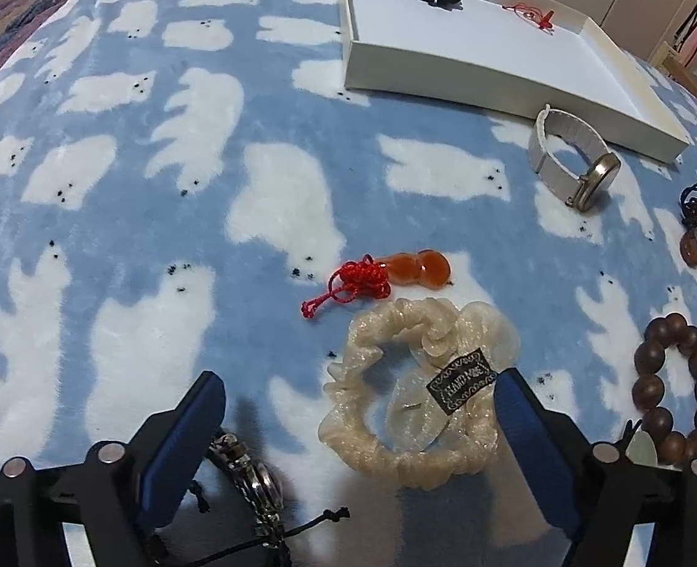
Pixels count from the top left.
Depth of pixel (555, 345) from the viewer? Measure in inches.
6.4

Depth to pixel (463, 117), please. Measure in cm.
22.4

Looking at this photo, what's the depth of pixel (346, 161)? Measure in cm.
19.0

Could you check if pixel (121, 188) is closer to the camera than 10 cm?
no

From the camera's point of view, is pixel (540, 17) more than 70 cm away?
no

